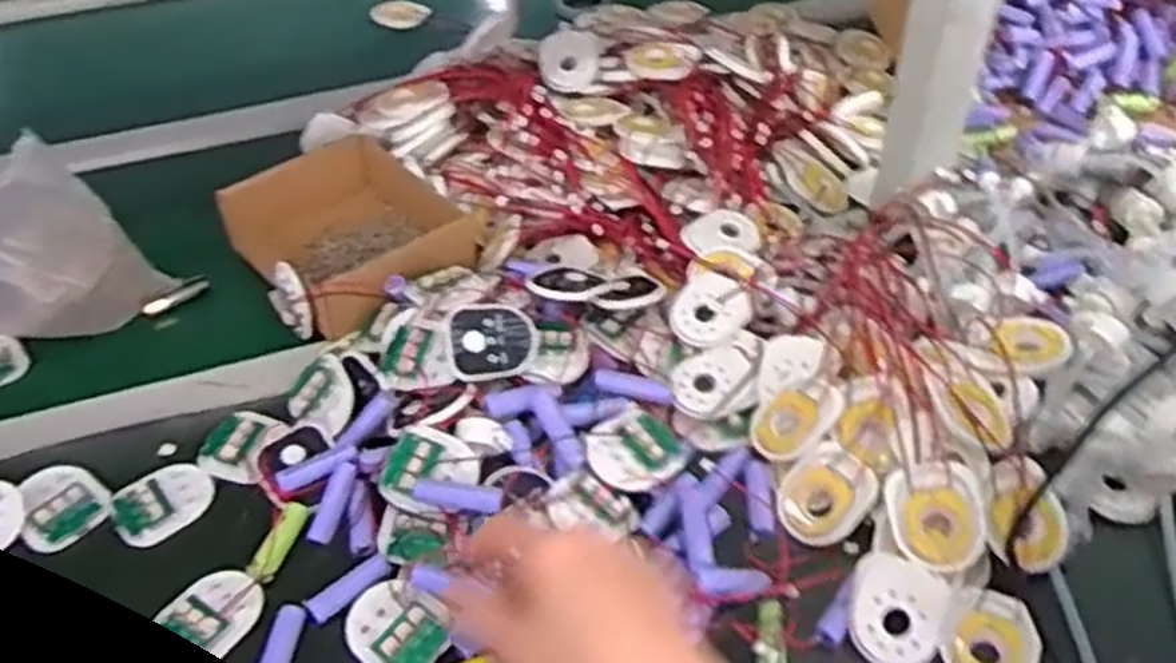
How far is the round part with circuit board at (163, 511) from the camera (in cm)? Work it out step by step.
Edge pixels: (114, 530), (211, 477)
Physical size ≈ 6.8 cm
Size in pixels = √((211 - 114)² + (530 - 477)²) = 111 px
Focal length ≈ 1000 px
Depth = focal length · physical size / size in pixels = 1000 · 6.8 / 111 = 61.3 cm
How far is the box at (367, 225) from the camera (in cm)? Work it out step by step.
Edge pixels: (216, 193), (486, 228)
Physical size ≈ 21.0 cm
Size in pixels = √((486 - 216)² + (228 - 193)²) = 272 px
Depth = focal length · physical size / size in pixels = 1000 · 21.0 / 272 = 77.2 cm
